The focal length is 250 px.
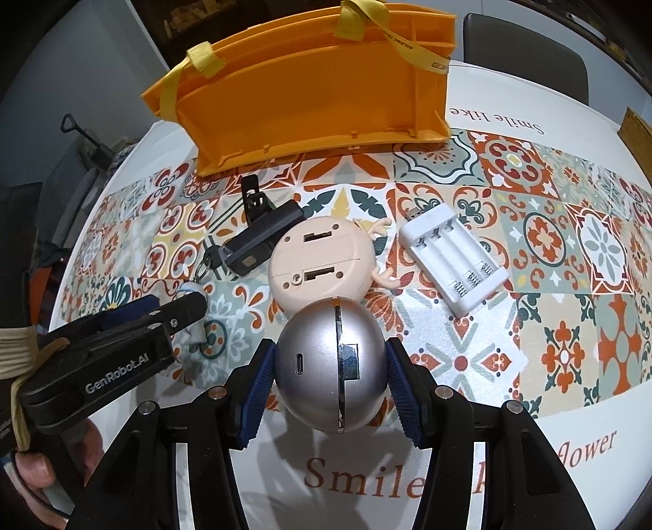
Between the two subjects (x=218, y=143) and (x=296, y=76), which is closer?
(x=296, y=76)

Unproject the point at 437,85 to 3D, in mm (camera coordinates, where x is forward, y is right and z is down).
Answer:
(162, 99, -179)

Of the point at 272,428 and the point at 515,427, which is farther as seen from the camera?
the point at 272,428

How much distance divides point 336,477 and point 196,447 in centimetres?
11.7

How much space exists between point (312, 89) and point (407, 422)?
241 millimetres

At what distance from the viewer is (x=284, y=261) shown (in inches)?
6.20

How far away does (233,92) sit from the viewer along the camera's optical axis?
166 mm

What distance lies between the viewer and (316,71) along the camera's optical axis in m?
0.152

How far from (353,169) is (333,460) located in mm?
241

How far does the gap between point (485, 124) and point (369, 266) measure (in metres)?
0.265

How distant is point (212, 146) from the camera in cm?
23.1

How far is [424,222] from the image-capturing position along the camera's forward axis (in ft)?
0.550

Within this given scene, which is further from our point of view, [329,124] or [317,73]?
[329,124]

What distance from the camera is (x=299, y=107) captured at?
0.193m

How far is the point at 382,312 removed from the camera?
0.165 m

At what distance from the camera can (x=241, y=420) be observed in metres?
0.069

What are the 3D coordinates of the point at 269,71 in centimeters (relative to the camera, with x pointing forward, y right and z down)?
(14.8, -4.9, -17.1)
